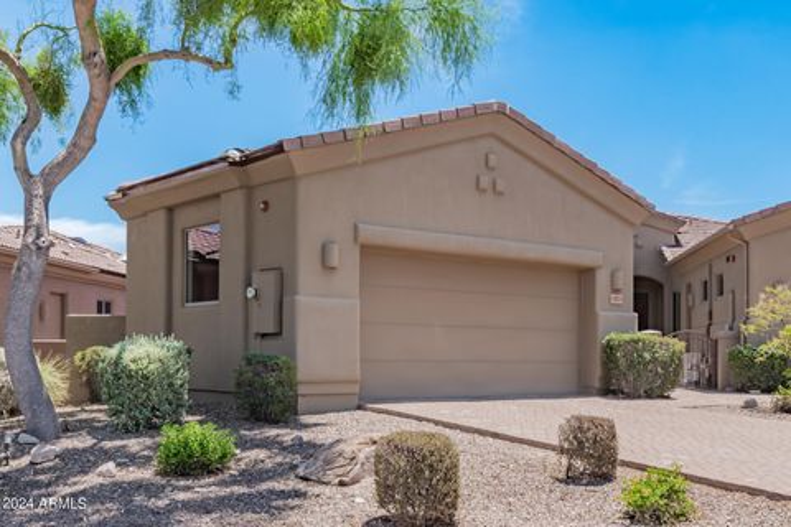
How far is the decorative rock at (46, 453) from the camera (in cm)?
928.5
